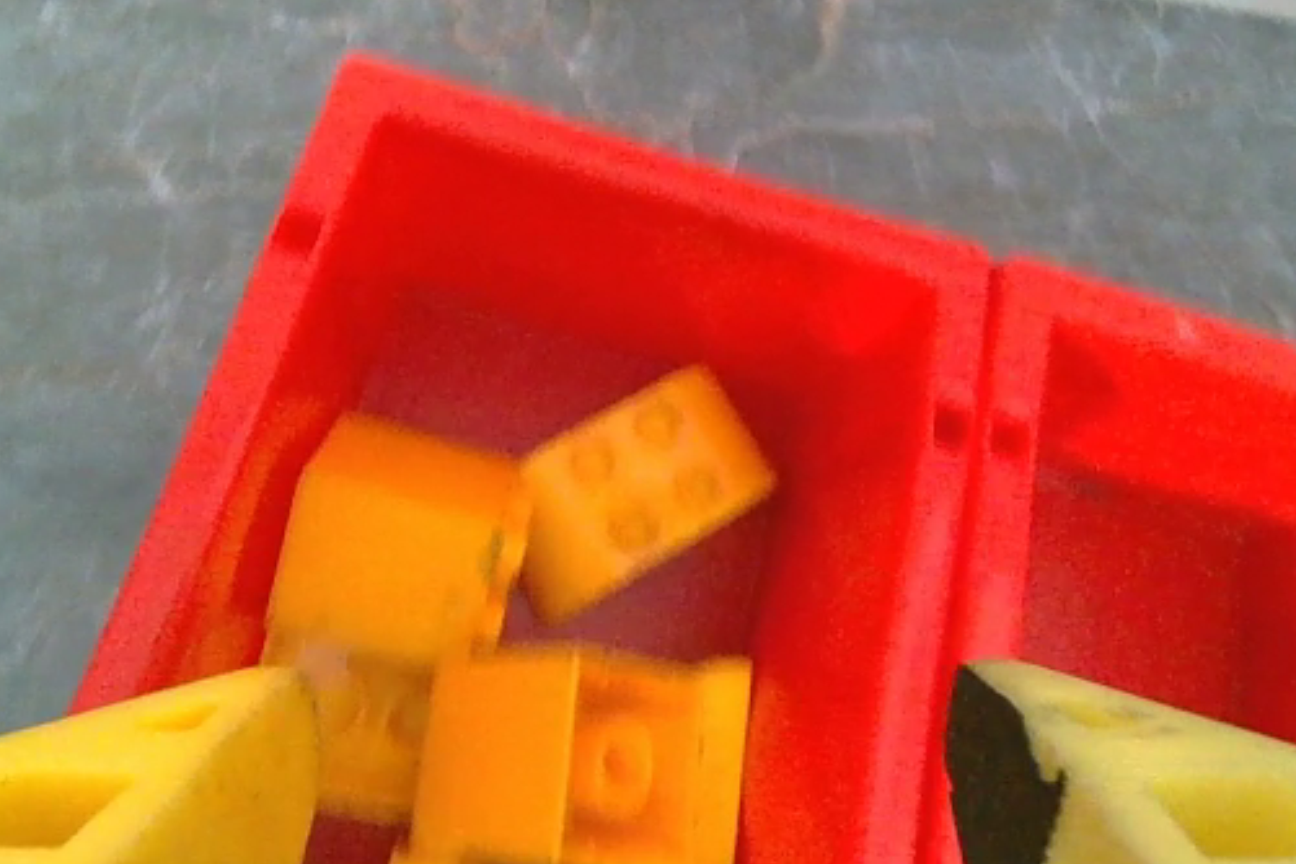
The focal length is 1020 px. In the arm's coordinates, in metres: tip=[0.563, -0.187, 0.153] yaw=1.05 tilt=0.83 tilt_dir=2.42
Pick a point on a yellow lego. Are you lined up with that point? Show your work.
Yellow lego: pixel (629, 487)
Spot straight below the gripper: (519, 718)
Error right in the picture ≈ 0.026 m
Error up in the picture ≈ 0.046 m
Picture right, in the arm's axes = (cos(yaw), sin(yaw)) = (cos(1.05), sin(1.05)) = (0.498, 0.867)
Picture up, in the arm's axes = (-sin(yaw), cos(yaw)) = (-0.867, 0.498)
Move = error right × picture right + error up × picture up = 0.026 × (0.498, 0.867) + 0.046 × (-0.867, 0.498) = (-0.027, 0.045) m
New position = tip + move = (0.563, -0.187) + (-0.027, 0.045) = (0.536, -0.142) m
Length of the move = √((-0.027)² + 0.045²) = 0.052 m
Lined up (within 0.02 m)? 0.052 ≥ 0.02, so no
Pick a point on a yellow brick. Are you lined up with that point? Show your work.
Yellow brick: pixel (404, 534)
Spot straight below the gripper: (519, 718)
Error right in the picture ≈ -0.021 m
Error up in the picture ≈ 0.032 m
Picture right, in the arm's axes = (cos(yaw), sin(yaw)) = (cos(1.05), sin(1.05)) = (0.498, 0.867)
Picture up, in the arm's axes = (-sin(yaw), cos(yaw)) = (-0.867, 0.498)
Move = error right × picture right + error up × picture up = -0.021 × (0.498, 0.867) + 0.032 × (-0.867, 0.498) = (-0.038, -0.002) m
New position = tip + move = (0.563, -0.187) + (-0.038, -0.002) = (0.525, -0.189) m
Length of the move = √((-0.038)² + (-0.002)²) = 0.038 m
Lined up (within 0.02 m)? 0.038 ≥ 0.02, so no
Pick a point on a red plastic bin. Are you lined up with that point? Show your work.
Red plastic bin: pixel (1204, 505)
Spot straight below the gripper: (519, 718)
Error right in the picture ≈ 0.167 m
Error up in the picture ≈ 0.046 m
Picture right, in the arm's axes = (cos(yaw), sin(yaw)) = (cos(1.05), sin(1.05)) = (0.498, 0.867)
Picture up, in the arm's axes = (-sin(yaw), cos(yaw)) = (-0.867, 0.498)
Move = error right × picture right + error up × picture up = 0.167 × (0.498, 0.867) + 0.046 × (-0.867, 0.498) = (0.043, 0.168) m
New position = tip + move = (0.563, -0.187) + (0.043, 0.168) = (0.606, -0.019) m
Length of the move = √(0.043² + 0.168²) = 0.173 m
Lined up (within 0.02 m)? 0.173 ≥ 0.02, so no
